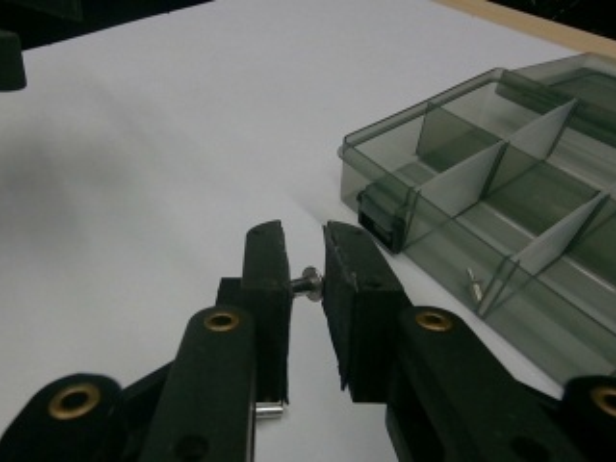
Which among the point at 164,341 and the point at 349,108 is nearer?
the point at 164,341

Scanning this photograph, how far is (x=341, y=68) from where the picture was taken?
0.353m

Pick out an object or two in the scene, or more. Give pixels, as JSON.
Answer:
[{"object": "small screw", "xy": [305, 283]}]

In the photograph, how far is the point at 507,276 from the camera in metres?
0.166

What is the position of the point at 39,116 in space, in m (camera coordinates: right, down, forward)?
(-0.205, -0.088, 0.299)

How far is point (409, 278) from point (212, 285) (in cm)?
9.5

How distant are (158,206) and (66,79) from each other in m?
0.196

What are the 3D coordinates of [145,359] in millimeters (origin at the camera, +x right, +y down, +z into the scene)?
(-70, 55, 173)

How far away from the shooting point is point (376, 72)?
35.0 centimetres

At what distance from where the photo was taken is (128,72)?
0.348 meters

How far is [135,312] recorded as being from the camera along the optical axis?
7.39 inches

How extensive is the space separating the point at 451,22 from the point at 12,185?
0.407 m

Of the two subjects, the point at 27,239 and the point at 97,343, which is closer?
the point at 97,343

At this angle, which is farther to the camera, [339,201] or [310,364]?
[339,201]

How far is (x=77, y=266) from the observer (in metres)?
0.205

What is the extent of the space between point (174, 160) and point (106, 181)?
0.044 m

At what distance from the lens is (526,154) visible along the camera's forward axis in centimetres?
20.8

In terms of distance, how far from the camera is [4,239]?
0.706ft
